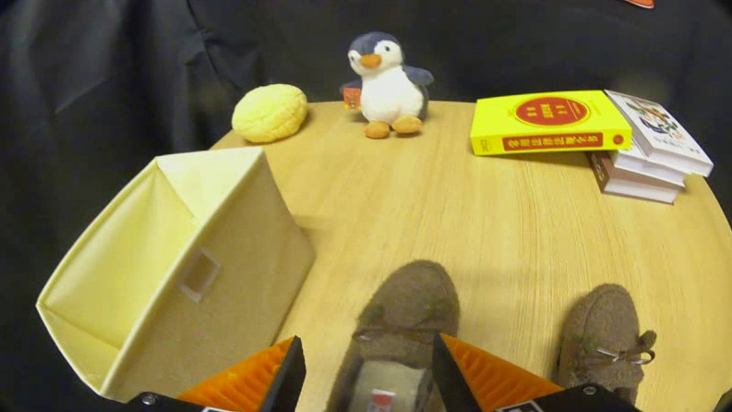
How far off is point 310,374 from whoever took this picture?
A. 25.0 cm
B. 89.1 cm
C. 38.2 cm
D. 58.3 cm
A.
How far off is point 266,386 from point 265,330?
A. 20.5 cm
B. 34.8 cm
A.
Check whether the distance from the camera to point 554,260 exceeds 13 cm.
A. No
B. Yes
B.
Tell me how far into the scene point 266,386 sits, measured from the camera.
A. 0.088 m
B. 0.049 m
A.
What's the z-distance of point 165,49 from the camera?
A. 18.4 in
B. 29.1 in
B.
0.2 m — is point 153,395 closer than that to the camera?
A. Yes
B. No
A.
